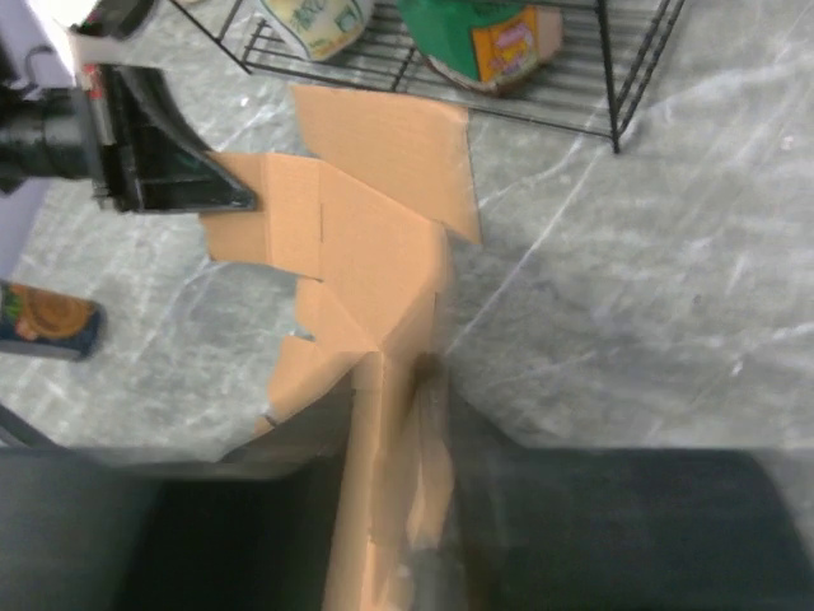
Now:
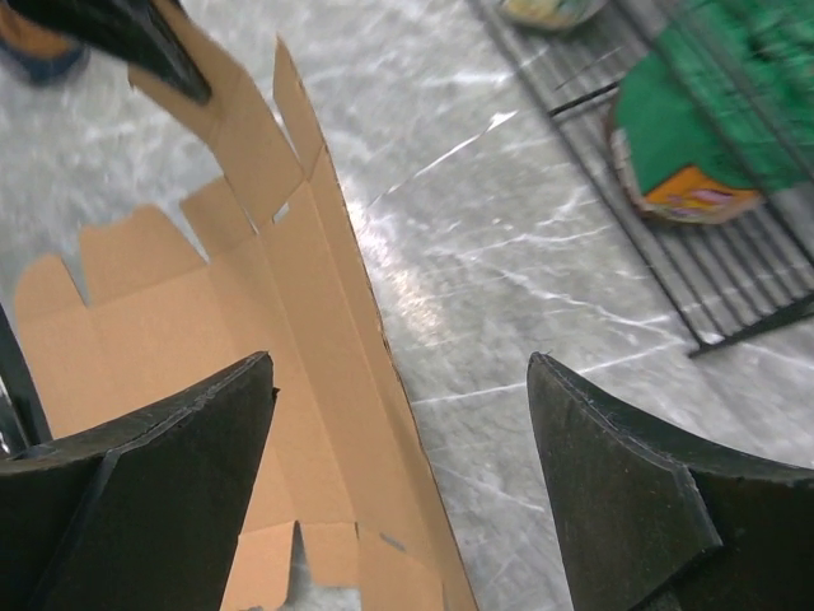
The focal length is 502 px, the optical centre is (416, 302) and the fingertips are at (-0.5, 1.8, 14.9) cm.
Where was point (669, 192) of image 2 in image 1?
[486, 61]
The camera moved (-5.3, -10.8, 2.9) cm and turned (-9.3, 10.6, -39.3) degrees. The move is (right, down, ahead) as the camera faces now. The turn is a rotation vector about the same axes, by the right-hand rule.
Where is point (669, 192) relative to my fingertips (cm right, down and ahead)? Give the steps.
Same point in image 1: (486, 61)
Lens distortion: small
Corrected for the turn = (486, 61) rotated by (9.3, -10.6, 39.3) degrees = (572, 46)
Disparity in y = 46 - 192 = -146 px
Pixels from centre = 46 - 302 = -256 px
Depth = (focal length * move down - pixels from centre * move ahead) / disparity = (502 * (-10.8) - (-256) * 2.9) / (-146) = (-5421.6 - (-742.4)) / (-146) = -4679.2 / (-146) = 32.0 cm
Right of the camera = (x - centre x) * depth / focal length = (669 - 416) * 32.0 / 502 = 16.1 cm
Down from the camera = (y - centre y) * depth / focal length = (192 - 302) * 32.0 / 502 = -7.0 cm
From the fingertips = (right, down, depth) - fingertips = (16.1, -7.0, 32.0) - (-0.5, 1.8, 14.9) = (16.6, -8.8, 17.1) cm
Is that point where the fingertips would close? no
